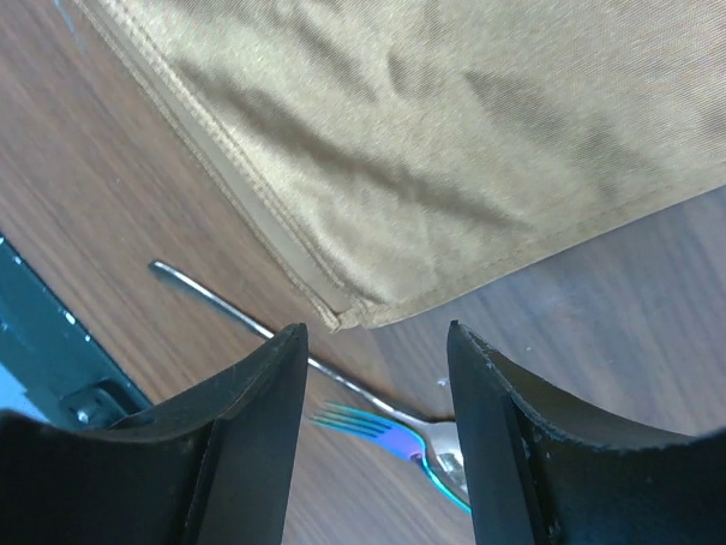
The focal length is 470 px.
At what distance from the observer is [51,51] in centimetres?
19.1

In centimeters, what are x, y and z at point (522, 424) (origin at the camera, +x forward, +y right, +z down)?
(7.2, 2.5, 2.4)

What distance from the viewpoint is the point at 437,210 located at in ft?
0.54

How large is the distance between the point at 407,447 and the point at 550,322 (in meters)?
0.10

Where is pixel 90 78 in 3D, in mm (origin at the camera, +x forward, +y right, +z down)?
(191, -109, -77)

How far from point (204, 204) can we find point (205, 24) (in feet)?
0.23

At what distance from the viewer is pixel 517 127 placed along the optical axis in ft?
0.46

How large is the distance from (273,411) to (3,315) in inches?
11.99

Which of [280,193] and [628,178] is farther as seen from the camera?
[280,193]

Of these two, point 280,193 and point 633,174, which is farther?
point 280,193

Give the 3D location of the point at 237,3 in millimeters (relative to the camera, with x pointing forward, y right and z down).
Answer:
(152, -40, -86)

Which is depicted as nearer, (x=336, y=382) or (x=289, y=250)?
(x=289, y=250)

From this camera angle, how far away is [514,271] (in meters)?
0.16

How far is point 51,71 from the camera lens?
196 millimetres

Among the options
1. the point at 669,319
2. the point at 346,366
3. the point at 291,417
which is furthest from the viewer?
the point at 346,366

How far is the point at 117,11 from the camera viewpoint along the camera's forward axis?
17.0cm

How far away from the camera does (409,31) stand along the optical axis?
0.14m

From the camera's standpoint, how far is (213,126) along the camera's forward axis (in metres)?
0.18

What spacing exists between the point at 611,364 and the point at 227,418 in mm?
146

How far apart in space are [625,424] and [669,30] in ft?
0.33

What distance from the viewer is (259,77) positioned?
163mm

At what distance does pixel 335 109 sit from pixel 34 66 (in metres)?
0.14

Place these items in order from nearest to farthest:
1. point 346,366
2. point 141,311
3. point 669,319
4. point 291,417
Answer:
point 291,417 < point 669,319 < point 346,366 < point 141,311
